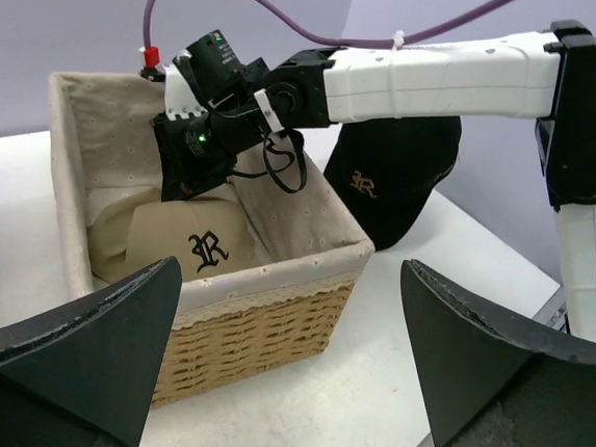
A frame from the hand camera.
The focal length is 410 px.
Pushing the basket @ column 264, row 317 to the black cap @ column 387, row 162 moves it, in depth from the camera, farther
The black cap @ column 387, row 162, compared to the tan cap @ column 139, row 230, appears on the right side in the image.
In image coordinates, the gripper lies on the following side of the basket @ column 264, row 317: right.
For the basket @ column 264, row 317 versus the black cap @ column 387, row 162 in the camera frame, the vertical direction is down.
